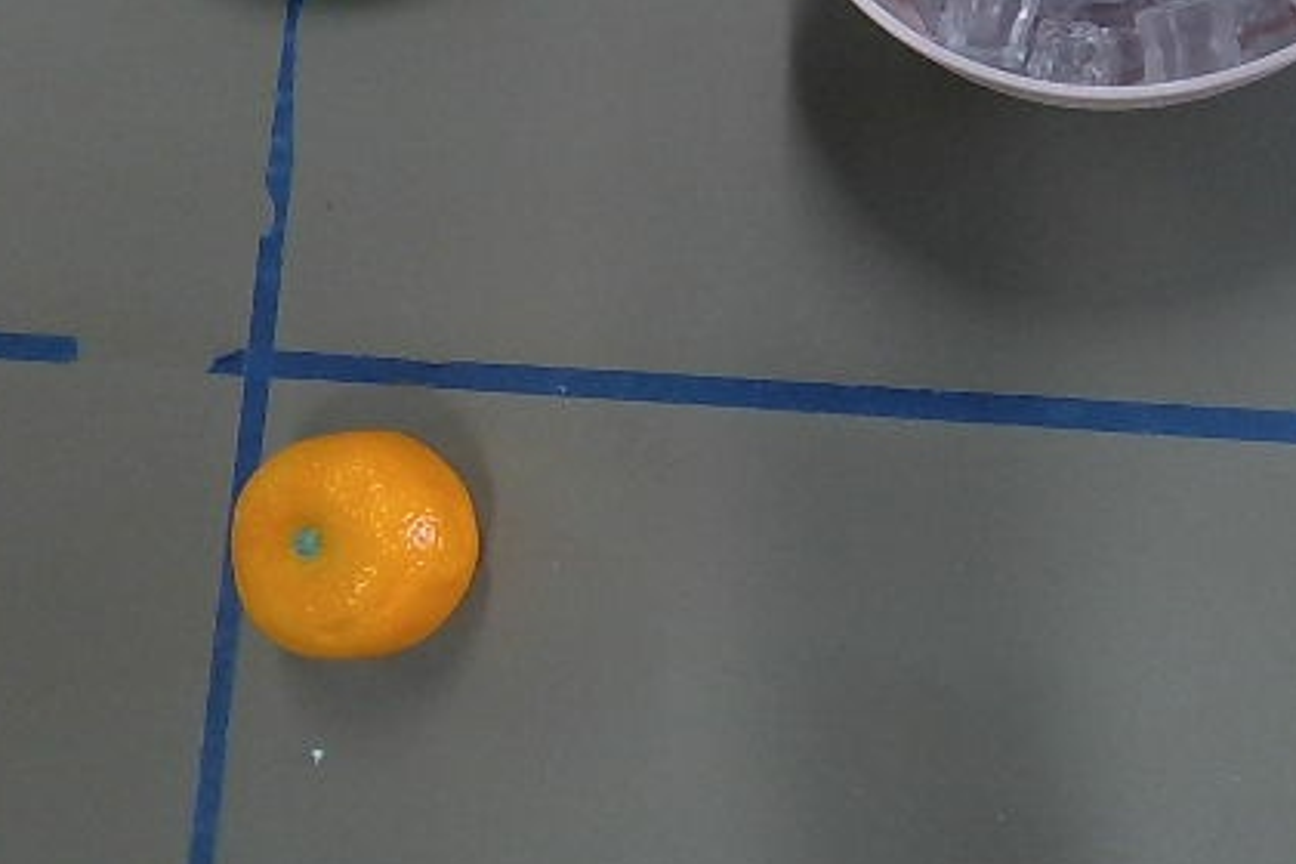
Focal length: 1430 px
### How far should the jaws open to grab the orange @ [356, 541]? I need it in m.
about 0.073 m

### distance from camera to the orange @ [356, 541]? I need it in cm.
about 43.5 cm

